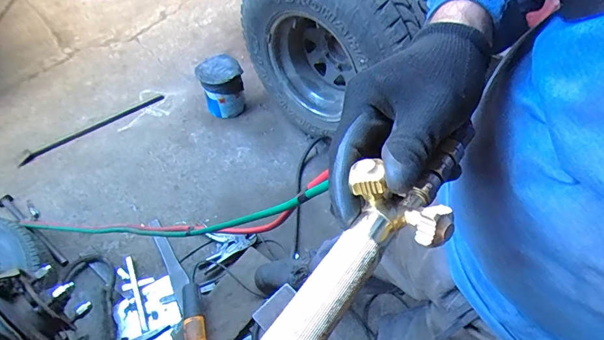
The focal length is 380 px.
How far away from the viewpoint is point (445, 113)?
9.58 inches

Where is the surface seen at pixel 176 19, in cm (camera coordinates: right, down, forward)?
(-70.4, -83.9, 212.0)

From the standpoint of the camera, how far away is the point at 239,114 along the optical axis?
171.0 centimetres

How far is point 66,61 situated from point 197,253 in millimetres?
1087

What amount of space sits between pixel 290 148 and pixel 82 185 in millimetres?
805

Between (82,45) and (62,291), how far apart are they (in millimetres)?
1400

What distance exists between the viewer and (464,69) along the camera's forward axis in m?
0.258

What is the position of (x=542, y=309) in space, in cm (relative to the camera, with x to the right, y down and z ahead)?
(20.2, 11.7, 31.8)

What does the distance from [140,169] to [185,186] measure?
19.7 cm

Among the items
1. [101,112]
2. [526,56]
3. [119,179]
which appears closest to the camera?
[526,56]

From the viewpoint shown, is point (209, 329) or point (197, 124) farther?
point (197, 124)

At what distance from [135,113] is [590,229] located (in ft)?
5.380

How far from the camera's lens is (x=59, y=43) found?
5.700 feet

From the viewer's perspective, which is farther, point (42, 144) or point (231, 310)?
point (42, 144)

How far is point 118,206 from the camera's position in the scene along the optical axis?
1.378 meters

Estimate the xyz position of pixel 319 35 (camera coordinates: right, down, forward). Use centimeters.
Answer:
(6.9, -51.9, 146.4)

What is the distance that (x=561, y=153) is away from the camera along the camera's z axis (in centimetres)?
25.2

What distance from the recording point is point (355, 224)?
24.0cm

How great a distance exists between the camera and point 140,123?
1.575m

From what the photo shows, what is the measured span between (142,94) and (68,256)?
756 millimetres

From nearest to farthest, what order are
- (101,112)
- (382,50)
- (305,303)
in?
(305,303)
(382,50)
(101,112)

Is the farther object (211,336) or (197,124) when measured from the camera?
(197,124)

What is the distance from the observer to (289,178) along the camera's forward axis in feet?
4.972
